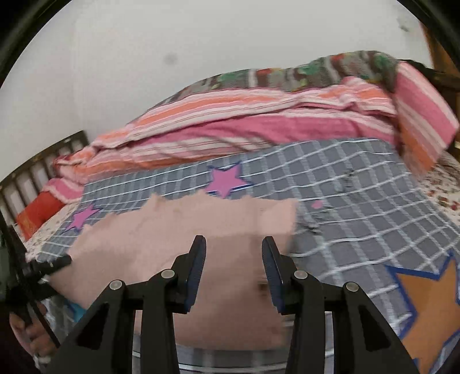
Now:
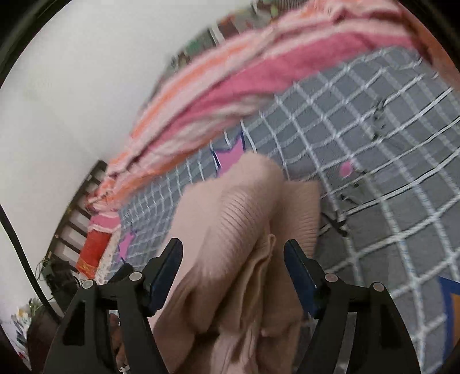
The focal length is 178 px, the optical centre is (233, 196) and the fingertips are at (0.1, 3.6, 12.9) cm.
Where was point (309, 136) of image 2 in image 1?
[295, 178]
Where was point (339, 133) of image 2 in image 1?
[317, 183]
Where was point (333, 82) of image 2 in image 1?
[323, 150]
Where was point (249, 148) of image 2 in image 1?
[245, 173]
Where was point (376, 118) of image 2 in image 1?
[345, 180]
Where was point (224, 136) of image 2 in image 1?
[224, 158]
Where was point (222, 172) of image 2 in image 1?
[213, 185]
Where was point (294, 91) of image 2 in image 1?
[293, 147]
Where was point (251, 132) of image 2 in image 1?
[249, 163]
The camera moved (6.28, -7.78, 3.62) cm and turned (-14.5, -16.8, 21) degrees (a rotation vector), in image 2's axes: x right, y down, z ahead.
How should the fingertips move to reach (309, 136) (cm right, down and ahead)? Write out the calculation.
Same point in image 1: (295, 178)
Lens distortion: too large to triangulate
Depth by eye ~ 22.0 cm
Right of the camera ~ 10.5 cm
Down from the camera ~ -8.3 cm
From the fingertips = (right, down, depth) - fingertips = (10.5, -8.3, 22.0) - (0.1, 3.6, 12.9) = (10.4, -11.9, 9.1) cm
Between the fingers? no
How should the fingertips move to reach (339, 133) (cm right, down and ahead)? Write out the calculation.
Same point in image 1: (317, 183)
Lens distortion: too large to triangulate
Depth by eye ~ 18.8 cm
Right of the camera ~ 13.5 cm
Down from the camera ~ -8.0 cm
From the fingertips = (right, down, depth) - fingertips = (13.5, -8.0, 18.8) - (0.1, 3.6, 12.9) = (13.4, -11.6, 5.9) cm
Between the fingers? no
